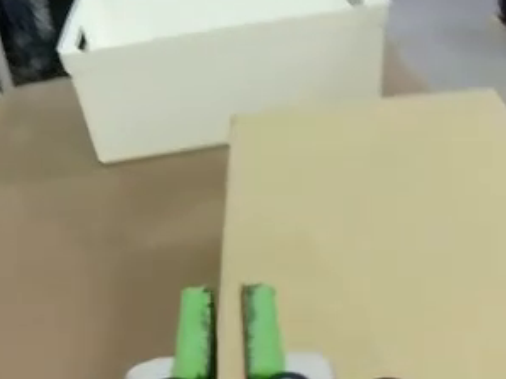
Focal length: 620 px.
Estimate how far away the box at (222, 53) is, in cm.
64.6
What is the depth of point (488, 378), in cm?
23.6
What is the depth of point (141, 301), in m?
0.491
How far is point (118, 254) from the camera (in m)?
0.553
